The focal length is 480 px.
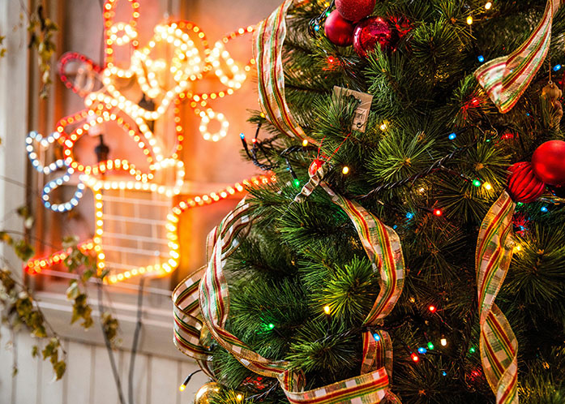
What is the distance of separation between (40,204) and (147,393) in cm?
73

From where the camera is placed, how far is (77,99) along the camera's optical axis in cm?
161

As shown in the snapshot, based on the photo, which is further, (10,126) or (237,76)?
(10,126)

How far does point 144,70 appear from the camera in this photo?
4.53 ft

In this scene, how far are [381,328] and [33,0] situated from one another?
1.62 metres

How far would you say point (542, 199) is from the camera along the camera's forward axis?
0.55 m

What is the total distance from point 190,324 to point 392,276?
34 centimetres

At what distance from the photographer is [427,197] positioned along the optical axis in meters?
0.60

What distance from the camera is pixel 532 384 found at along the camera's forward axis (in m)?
0.54

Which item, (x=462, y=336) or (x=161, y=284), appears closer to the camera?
(x=462, y=336)

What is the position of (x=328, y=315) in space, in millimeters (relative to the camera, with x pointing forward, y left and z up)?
(608, -58, -143)

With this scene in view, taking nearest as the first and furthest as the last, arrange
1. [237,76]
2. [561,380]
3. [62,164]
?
[561,380]
[237,76]
[62,164]

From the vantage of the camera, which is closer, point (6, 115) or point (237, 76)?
point (237, 76)

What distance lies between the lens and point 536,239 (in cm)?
55

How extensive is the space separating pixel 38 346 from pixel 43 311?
137 mm

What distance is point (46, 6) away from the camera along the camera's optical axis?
1589 mm

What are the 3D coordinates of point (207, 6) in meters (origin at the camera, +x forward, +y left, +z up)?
(1.40, 0.22, 0.57)

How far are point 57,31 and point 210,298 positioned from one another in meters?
1.26

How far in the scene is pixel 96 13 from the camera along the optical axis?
5.13ft

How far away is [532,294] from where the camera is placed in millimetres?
548

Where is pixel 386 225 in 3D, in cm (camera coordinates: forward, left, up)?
(61, -13, -3)

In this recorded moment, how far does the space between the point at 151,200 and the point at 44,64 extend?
524mm

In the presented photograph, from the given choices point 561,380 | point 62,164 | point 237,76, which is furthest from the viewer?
point 62,164
